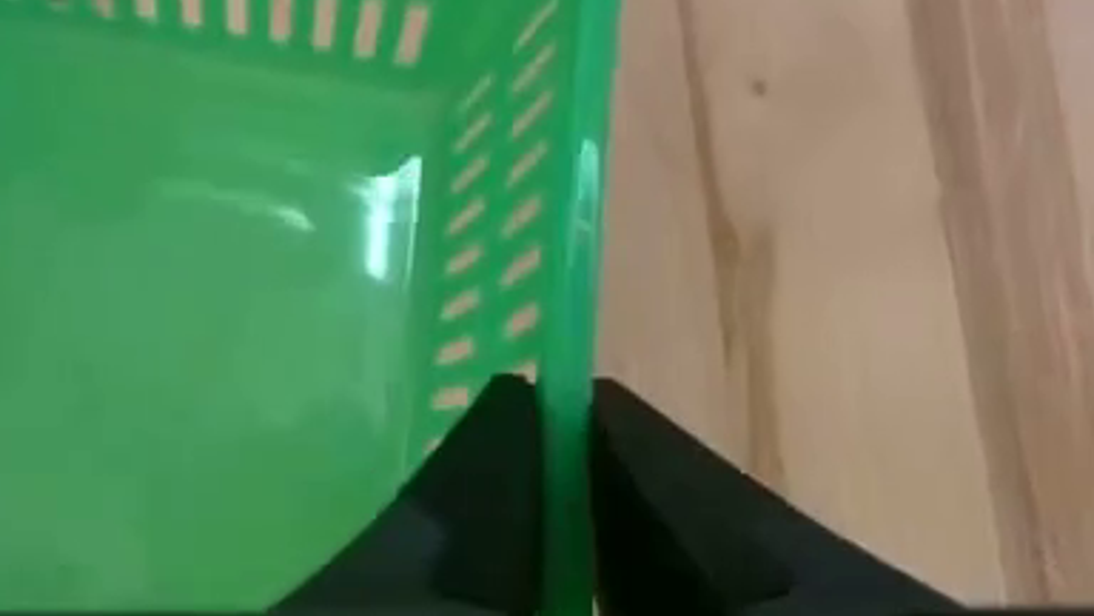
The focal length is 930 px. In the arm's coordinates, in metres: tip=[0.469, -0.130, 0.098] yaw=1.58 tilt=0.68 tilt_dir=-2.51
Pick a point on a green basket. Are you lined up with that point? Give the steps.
Green basket: pixel (84, 41)
Spot straight below the gripper: (722, 430)
Error right in the picture ~ -0.101 m
Error up in the picture ~ 0.075 m
Picture right, in the arm's axes = (cos(yaw), sin(yaw)) = (cos(1.58), sin(1.58)) = (-0.009, 1.000)
Picture up, in the arm's axes = (-sin(yaw), cos(yaw)) = (-1.000, -0.009)
Move = error right * picture right + error up * picture up = -0.101 * (-0.009, 1.000) + 0.075 * (-1.000, -0.009) = (-0.074, -0.102) m
Goal = tip + move = (0.469, -0.130) + (-0.074, -0.102) = (0.395, -0.232) m
Length of the move = sqrt((-0.074)**2 + (-0.102)**2) = 0.126 m
Lined up (within 0.02 m)? 0.126 >= 0.02, so no
